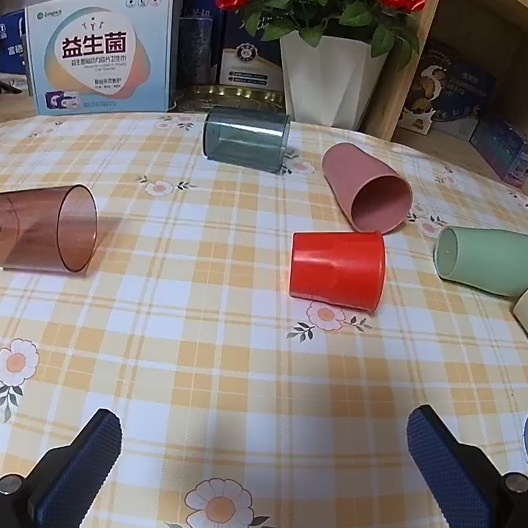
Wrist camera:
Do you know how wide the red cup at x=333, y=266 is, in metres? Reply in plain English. In reality, the red cup at x=333, y=266 is 0.067m wide.
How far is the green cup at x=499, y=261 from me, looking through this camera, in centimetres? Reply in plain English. From where the picture was taken, the green cup at x=499, y=261 is about 29.1cm away.
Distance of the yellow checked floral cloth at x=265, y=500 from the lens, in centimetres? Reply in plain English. The z-distance from the camera to the yellow checked floral cloth at x=265, y=500 is 18.8cm.
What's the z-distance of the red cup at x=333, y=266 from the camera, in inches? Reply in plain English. Along the camera's viewing axis, the red cup at x=333, y=266 is 9.8in out.
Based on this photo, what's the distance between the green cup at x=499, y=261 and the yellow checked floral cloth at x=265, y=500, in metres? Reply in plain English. As the crow flies, the green cup at x=499, y=261 to the yellow checked floral cloth at x=265, y=500 is 0.299m.
